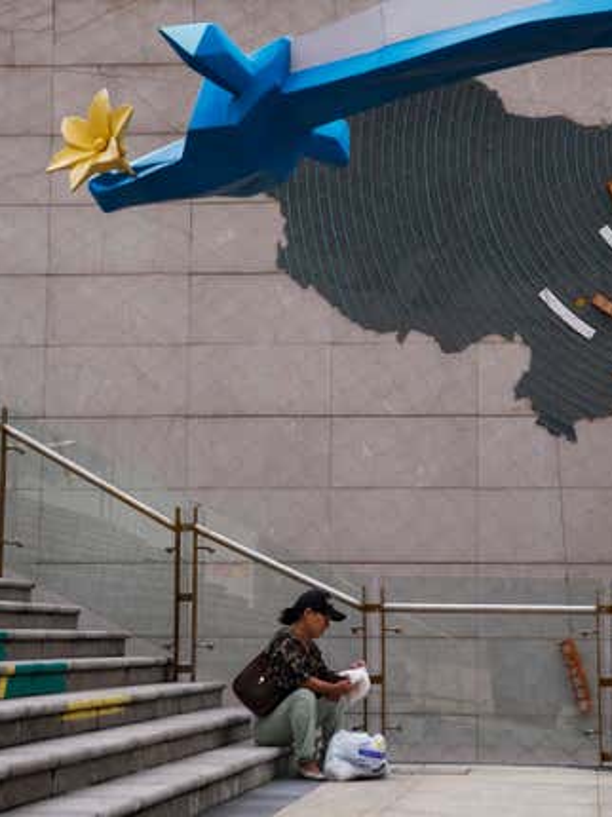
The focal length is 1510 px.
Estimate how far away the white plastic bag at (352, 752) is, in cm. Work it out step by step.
Endpoints: (324, 760), (388, 760)
True size ~ 33.8 cm
Size in the image = 388 - 324 = 64 px
Depth = focal length * true size / size in the image = 1510 * 33.8 / 64 = 797.5 cm
